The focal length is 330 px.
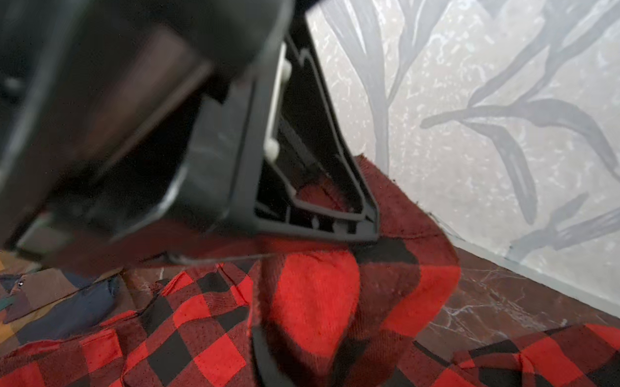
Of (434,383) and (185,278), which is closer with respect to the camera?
(434,383)

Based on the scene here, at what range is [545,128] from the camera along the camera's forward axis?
35.7 centimetres

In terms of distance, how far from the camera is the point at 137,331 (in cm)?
37.3

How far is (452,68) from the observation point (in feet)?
1.29

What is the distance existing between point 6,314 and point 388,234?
504 mm

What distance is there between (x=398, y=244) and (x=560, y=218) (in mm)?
357

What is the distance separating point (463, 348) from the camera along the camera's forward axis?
33.5cm

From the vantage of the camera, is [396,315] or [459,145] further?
[459,145]

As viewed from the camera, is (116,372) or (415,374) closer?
(415,374)

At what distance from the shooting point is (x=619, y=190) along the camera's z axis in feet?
1.10

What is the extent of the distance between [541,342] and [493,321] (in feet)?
0.14

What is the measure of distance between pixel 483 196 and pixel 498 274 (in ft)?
0.30

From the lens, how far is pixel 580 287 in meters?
0.39

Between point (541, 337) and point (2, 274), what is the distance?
0.67 meters

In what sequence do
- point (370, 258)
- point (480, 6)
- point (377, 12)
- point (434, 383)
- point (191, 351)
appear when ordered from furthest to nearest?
point (377, 12)
point (480, 6)
point (191, 351)
point (434, 383)
point (370, 258)

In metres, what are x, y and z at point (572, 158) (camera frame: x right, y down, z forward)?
(0.265, -0.031, 0.352)

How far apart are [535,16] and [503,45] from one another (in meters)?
0.03

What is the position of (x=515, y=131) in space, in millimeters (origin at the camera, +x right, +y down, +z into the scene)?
(222, -61, 378)

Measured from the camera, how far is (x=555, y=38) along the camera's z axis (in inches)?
12.69

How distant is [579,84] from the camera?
325 mm

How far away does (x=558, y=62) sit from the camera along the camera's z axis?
328 millimetres

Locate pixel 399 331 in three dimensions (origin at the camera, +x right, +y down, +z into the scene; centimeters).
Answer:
(3.6, 5.3, 13.3)

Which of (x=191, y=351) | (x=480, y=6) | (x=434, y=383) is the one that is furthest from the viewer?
(x=480, y=6)
